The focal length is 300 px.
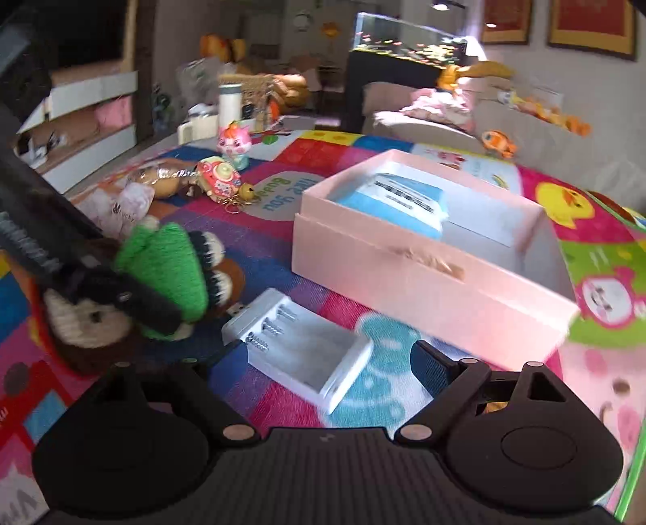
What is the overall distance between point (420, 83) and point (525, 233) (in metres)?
2.198

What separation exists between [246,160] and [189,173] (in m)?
0.124

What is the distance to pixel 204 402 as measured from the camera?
65 millimetres

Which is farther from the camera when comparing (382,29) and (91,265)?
(382,29)

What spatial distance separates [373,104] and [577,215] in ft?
6.146

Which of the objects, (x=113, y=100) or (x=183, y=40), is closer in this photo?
(x=113, y=100)

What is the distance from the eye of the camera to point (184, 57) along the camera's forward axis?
2.610 m

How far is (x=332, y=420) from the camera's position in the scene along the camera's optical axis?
0.144 meters

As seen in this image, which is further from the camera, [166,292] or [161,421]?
[166,292]

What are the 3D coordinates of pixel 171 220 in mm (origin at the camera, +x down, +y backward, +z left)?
(-54, -277, 160)

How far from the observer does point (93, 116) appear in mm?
1675

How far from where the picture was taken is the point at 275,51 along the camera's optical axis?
4052mm

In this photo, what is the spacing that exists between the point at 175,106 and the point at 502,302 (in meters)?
3.663

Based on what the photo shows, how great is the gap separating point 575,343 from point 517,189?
0.971ft

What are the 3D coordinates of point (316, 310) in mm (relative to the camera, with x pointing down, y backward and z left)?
(26, -207, 7)

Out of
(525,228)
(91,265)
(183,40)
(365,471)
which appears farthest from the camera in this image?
(183,40)

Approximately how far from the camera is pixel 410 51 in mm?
1924

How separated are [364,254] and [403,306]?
0.044 m

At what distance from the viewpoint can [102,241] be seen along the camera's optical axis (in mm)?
150

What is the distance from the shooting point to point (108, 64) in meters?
1.544

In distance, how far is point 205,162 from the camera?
303mm

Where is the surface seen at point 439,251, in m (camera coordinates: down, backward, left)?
(-0.012, -0.166, -0.065)

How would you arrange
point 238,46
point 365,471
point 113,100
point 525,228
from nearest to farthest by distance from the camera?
point 365,471 → point 525,228 → point 113,100 → point 238,46
